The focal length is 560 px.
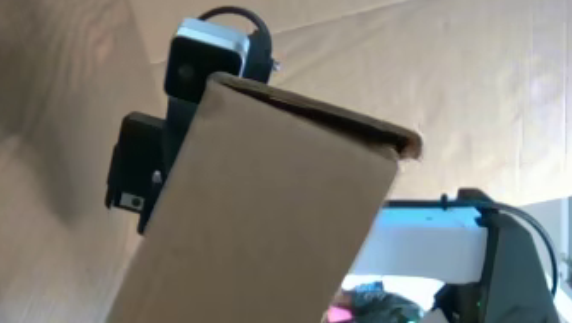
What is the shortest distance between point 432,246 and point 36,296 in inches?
11.63

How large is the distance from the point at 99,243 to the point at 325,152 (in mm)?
444

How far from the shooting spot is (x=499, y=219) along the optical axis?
432mm

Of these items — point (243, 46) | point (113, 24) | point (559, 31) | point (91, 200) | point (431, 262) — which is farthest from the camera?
point (559, 31)

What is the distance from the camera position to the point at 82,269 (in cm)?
45.2

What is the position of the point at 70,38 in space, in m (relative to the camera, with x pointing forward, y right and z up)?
(0.562, -0.223, 0.127)

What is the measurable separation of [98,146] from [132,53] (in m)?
0.283

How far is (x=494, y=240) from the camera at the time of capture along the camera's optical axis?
0.423m

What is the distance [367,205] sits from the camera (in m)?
0.111

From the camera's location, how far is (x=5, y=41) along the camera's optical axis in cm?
41.3

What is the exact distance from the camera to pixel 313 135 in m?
0.112

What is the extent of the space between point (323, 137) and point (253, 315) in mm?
40

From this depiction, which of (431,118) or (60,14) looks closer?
(60,14)

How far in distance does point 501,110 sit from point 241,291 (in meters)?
0.959

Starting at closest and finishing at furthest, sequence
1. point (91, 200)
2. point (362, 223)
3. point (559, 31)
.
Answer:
point (362, 223)
point (91, 200)
point (559, 31)

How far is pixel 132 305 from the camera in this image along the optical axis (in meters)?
0.119

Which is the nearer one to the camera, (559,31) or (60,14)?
(60,14)

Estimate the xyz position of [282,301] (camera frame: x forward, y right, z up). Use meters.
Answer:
(0.114, -0.001, -0.029)

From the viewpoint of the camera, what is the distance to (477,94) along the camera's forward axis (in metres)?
0.977

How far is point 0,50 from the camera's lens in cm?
39.9

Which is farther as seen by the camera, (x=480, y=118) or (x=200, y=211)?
(x=480, y=118)

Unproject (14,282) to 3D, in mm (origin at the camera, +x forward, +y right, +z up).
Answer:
(339, -176, -78)
